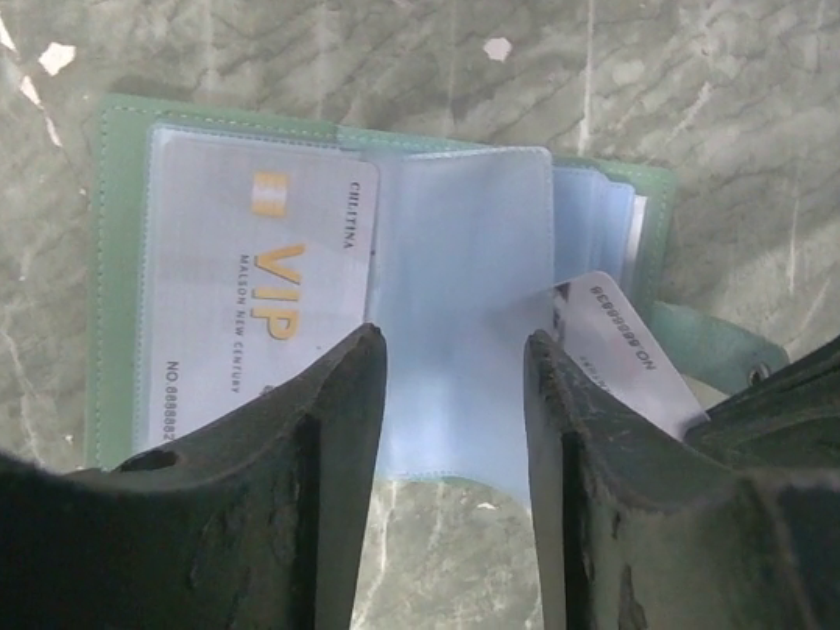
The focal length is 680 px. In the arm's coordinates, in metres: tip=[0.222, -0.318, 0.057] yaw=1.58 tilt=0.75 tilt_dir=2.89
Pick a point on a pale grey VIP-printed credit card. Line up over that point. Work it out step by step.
Pale grey VIP-printed credit card: at (261, 205)
Going straight down, the gripper lands at: (425, 298)
Gap right in the image ≈ -0.044 m
Gap up in the image ≈ 0.026 m
Image right, in the arm's axes = (cos(yaw), sin(yaw)) = (cos(1.58), sin(1.58)) = (-0.009, 1.000)
Image up, in the arm's axes = (-sin(yaw), cos(yaw)) = (-1.000, -0.009)
Move = gap right · image right + gap up · image up = -0.044 · (-0.009, 1.000) + 0.026 · (-1.000, -0.009) = (-0.026, -0.044) m
Goal = tip + move = (0.222, -0.318) + (-0.026, -0.044) = (0.196, -0.362) m
Distance to move = √((-0.026)² + (-0.044)²) = 0.051 m
Lined up to begin with (within 0.02 m)? 0.051 ≥ 0.02, so no
